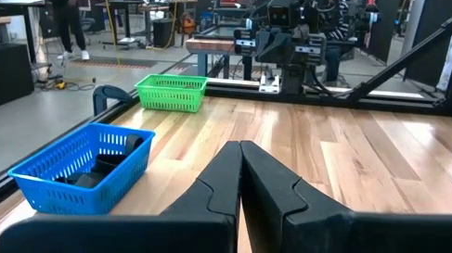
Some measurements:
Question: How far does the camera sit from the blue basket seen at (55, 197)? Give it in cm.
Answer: Somewhere near 31.6 cm.

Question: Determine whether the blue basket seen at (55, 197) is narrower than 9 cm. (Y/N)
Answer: N

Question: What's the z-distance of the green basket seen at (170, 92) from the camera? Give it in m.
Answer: About 0.641 m.

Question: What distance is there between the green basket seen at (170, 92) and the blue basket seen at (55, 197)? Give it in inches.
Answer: 14.0 in or so.

